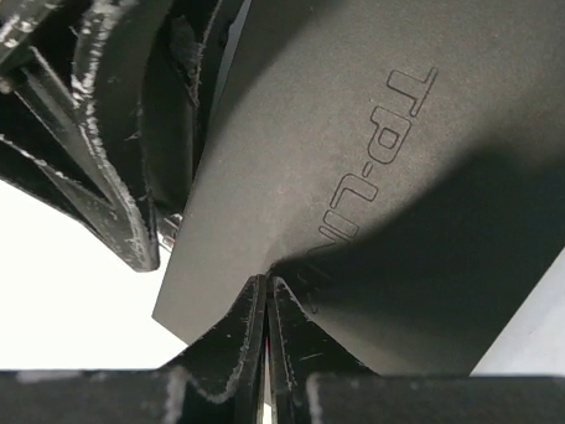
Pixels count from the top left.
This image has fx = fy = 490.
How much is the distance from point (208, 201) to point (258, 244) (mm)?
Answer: 21 mm
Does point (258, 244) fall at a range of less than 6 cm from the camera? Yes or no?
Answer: no
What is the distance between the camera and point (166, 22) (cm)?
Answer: 13 cm
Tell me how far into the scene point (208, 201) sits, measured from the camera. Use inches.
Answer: 6 in
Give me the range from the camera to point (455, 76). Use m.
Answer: 0.11 m
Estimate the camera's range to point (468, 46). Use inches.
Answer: 4 in
